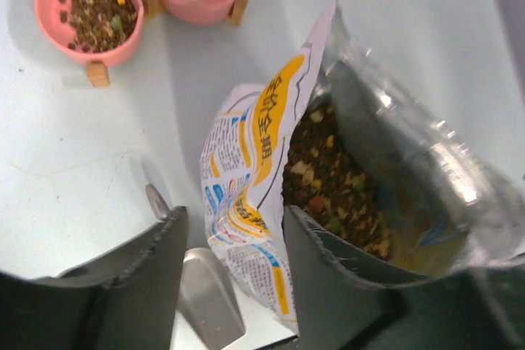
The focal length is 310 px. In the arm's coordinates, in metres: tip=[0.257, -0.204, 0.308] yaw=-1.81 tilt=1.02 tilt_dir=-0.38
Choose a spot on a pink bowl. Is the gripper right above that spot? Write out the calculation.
Pink bowl: at (58, 30)
Spot straight below the gripper: (193, 216)
Error right in the image ≈ -0.180 m
Error up in the image ≈ 0.239 m
Image right, in the arm's axes = (cos(yaw), sin(yaw)) = (cos(-1.81), sin(-1.81)) = (-0.237, -0.972)
Image up, in the arm's axes = (-sin(yaw), cos(yaw)) = (0.972, -0.237)
Move = error right × image right + error up × image up = -0.180 × (-0.237, -0.972) + 0.239 × (0.972, -0.237) = (0.275, 0.118) m
New position = tip + move = (0.257, -0.204) + (0.275, 0.118) = (0.532, -0.086) m
Length of the move = √(0.275² + 0.118²) = 0.299 m
Lined up (within 0.02 m)? 0.299 ≥ 0.02, so no
